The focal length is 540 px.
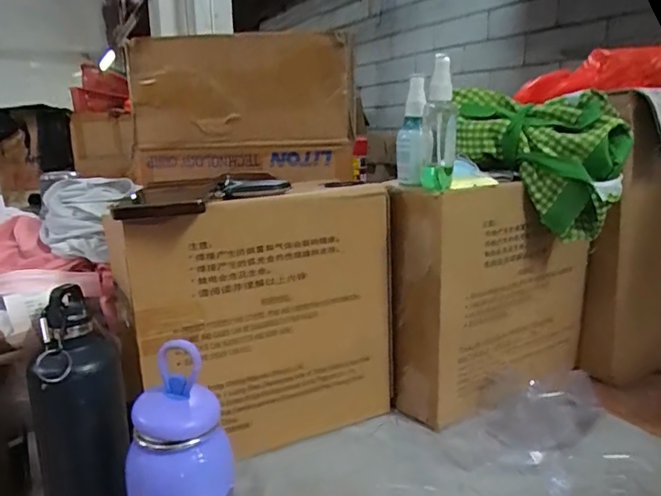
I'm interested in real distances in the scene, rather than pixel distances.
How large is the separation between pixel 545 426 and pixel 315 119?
542mm

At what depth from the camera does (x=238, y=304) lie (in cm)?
54.4

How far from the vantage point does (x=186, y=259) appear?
1.681 feet

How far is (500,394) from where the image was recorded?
26.28 inches

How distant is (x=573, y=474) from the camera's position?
1.767ft

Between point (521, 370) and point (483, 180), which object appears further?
point (521, 370)

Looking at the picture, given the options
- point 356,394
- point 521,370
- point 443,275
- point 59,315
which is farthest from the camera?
point 521,370

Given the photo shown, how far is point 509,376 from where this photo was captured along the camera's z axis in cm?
67.2

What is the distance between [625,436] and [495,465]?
149 millimetres

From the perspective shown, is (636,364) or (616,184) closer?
(616,184)

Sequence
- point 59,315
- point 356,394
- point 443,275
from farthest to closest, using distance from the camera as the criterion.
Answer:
point 356,394 > point 443,275 > point 59,315

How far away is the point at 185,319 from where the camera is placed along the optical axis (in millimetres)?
523

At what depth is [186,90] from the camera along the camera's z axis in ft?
2.683

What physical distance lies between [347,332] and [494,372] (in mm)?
195

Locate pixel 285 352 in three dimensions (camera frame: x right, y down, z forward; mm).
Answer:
(-48, 112, 580)

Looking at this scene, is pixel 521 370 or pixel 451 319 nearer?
pixel 451 319

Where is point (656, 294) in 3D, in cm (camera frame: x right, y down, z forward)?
(45.3, 6.5, 74.8)

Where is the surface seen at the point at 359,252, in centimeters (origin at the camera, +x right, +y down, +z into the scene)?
(3.1, 0.5, 59.0)

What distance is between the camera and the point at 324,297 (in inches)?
23.02

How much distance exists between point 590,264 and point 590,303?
0.053m

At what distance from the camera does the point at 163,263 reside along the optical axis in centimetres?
50.2

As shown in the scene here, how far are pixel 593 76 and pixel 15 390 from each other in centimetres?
82.0

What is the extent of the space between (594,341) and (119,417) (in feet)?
1.965
